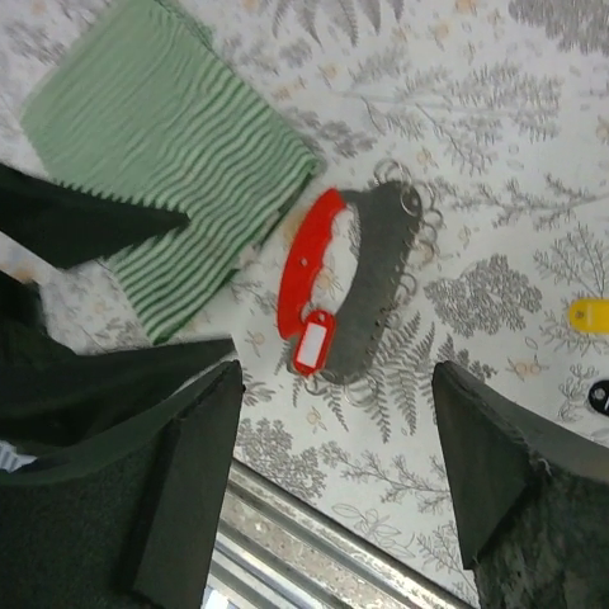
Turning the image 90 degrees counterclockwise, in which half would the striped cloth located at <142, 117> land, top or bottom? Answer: Bottom.
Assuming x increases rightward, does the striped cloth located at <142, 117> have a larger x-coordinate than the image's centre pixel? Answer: No.
